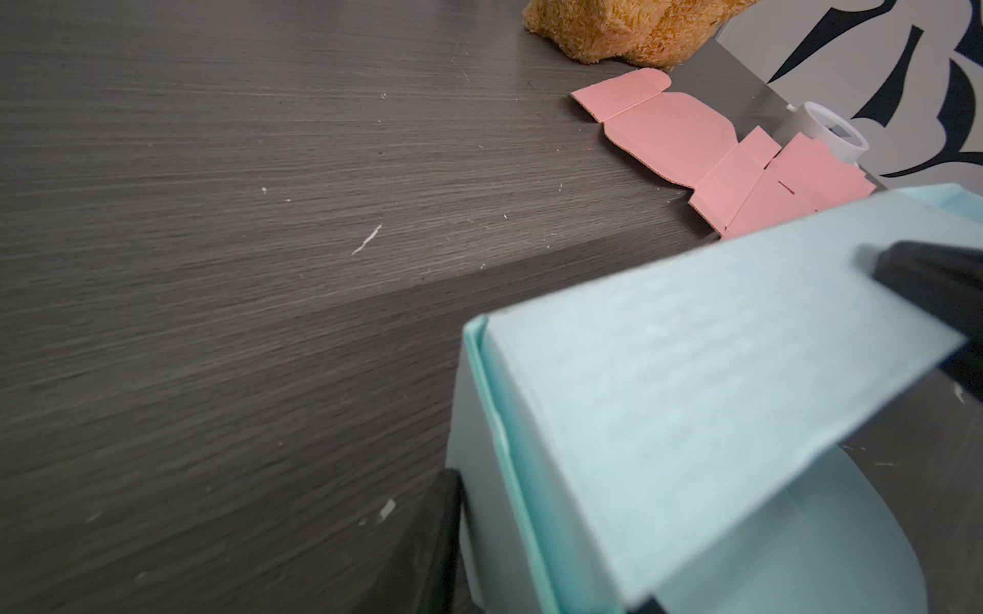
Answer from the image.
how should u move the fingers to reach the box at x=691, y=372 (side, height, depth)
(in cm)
3.6 right, 4.6 up, 1.0 back
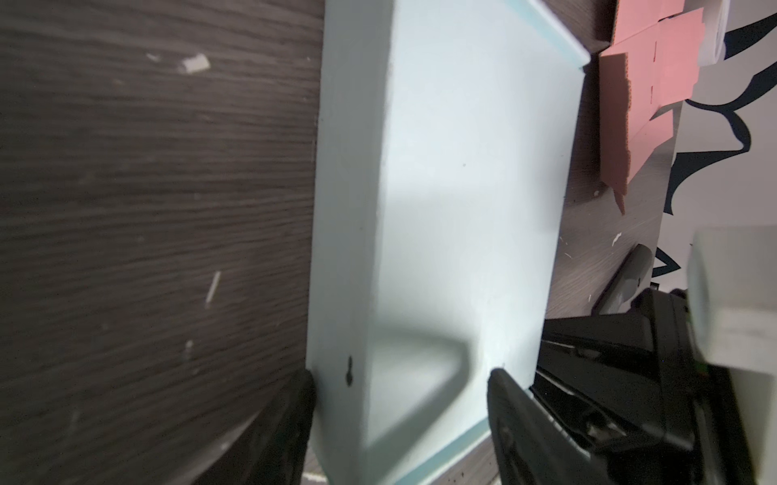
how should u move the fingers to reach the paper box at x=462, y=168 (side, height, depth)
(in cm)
2.0 right, 6.7 up, 1.9 forward
